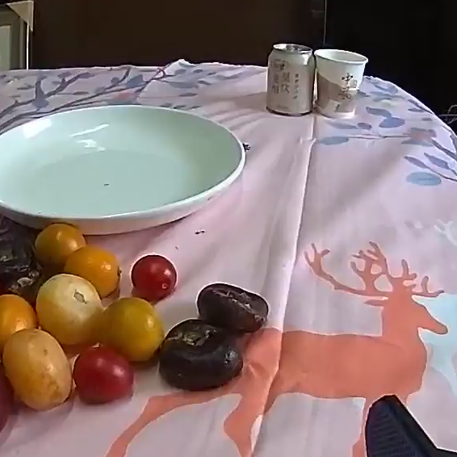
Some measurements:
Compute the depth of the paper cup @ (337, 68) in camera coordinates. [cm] I'd estimate 58.2 centimeters.
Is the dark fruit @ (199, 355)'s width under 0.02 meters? No.
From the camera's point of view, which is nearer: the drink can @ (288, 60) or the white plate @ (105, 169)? That would be the white plate.
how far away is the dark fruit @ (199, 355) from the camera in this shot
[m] About 0.261 meters.
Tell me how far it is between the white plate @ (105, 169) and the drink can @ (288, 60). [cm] Around 30.0 centimeters, point to point.
